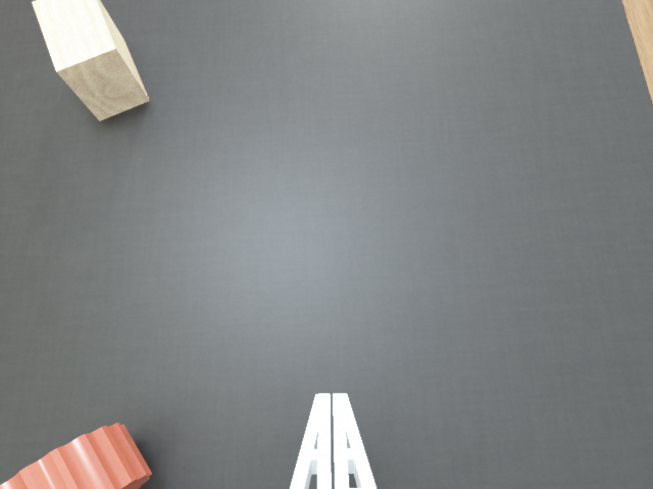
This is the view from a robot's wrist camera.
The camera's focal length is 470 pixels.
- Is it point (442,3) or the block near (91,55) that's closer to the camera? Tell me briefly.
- The block near (91,55) is in front.
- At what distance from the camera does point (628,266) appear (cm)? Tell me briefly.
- Its depth is about 19.7 centimetres.
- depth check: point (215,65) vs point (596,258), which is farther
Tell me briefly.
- The farther one is point (215,65).
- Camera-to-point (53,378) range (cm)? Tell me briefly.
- Approximately 18.9 centimetres.
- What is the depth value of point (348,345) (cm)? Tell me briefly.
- About 19.0 centimetres from the camera.
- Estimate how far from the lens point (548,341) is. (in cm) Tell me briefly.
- I'd say 18.8 centimetres.
